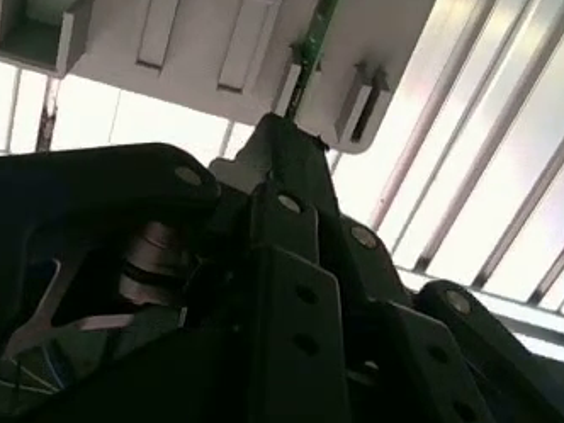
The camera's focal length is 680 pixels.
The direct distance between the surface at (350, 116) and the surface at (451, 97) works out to 2.5 in.
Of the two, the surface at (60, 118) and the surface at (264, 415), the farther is the surface at (60, 118).
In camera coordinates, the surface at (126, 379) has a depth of 3.0 in.
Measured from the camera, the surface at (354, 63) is 13.6 in away.
